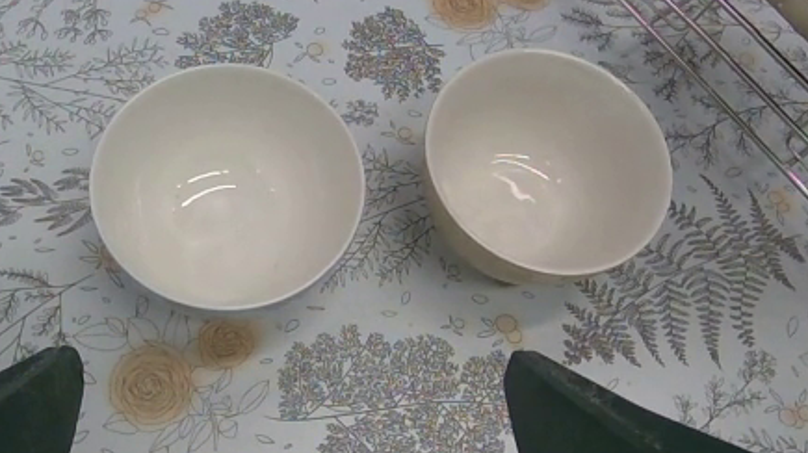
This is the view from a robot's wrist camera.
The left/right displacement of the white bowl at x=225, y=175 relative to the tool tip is 36 mm left.
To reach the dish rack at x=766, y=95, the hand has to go right.
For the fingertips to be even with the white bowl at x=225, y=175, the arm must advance 186 mm.
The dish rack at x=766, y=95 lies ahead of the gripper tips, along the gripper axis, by 273 mm.
